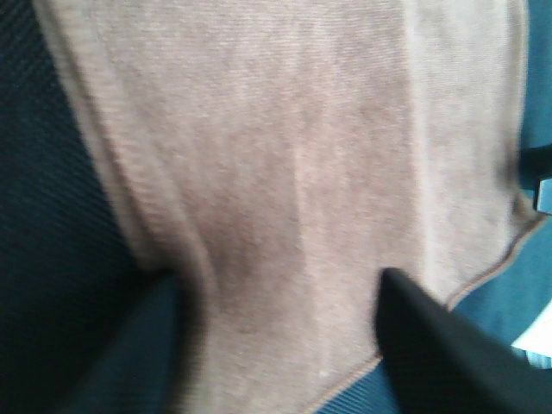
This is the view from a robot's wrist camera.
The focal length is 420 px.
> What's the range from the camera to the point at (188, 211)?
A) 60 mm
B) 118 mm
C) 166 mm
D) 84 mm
B
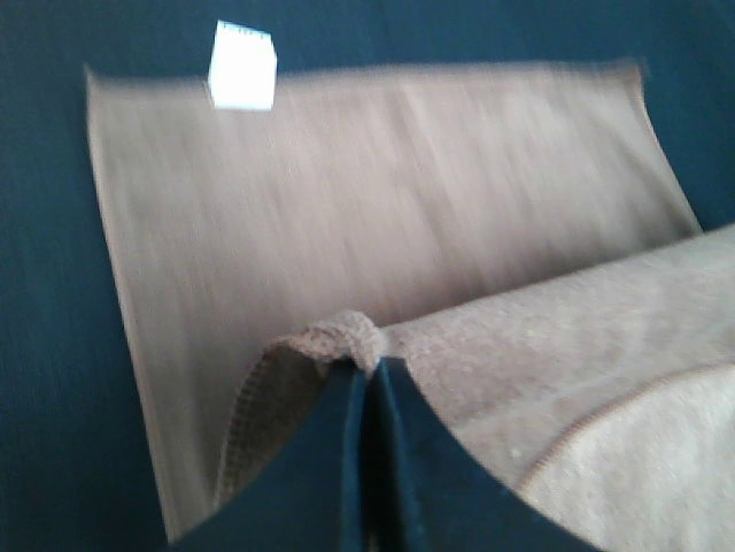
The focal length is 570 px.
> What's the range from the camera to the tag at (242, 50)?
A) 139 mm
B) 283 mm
B
